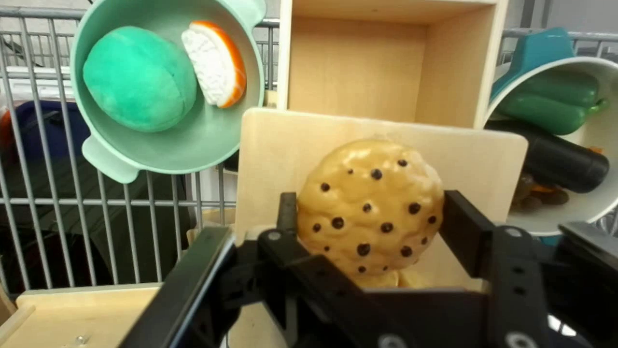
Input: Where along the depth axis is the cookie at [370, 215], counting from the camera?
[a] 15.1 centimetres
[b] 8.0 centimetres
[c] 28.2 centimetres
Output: a
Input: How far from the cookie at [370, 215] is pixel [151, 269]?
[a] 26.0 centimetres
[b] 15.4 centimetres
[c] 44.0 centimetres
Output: a
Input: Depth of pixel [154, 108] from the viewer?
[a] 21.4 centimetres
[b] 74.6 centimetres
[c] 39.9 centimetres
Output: a
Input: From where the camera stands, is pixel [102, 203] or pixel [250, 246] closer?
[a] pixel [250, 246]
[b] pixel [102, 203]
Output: a
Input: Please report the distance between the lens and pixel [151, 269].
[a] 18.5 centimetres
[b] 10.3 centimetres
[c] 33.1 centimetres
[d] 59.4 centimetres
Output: c
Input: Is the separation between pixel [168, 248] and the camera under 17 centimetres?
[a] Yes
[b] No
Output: b
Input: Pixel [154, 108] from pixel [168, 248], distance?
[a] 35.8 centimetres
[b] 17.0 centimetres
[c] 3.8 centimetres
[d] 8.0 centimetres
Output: b
